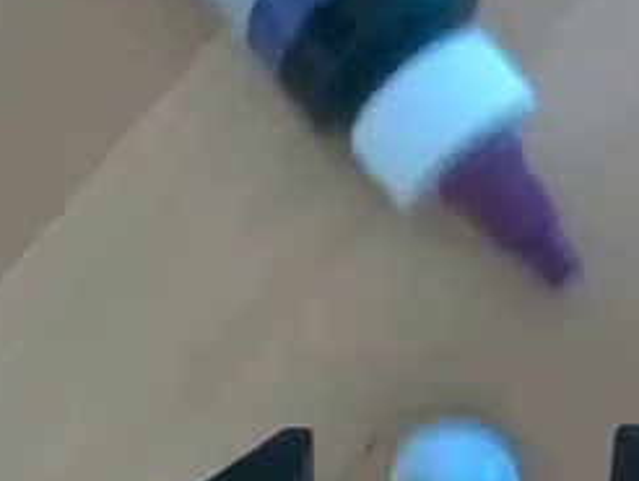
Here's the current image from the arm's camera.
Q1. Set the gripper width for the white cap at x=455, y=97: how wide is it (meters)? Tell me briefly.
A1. The true width of the white cap at x=455, y=97 is 0.015 meters.

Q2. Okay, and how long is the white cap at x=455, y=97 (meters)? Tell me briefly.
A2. Along its longest axis, the white cap at x=455, y=97 measures 0.027 meters.

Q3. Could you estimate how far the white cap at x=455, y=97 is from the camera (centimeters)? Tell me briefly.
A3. Relative to the camera, the white cap at x=455, y=97 sits at a depth of 12.4 centimeters.

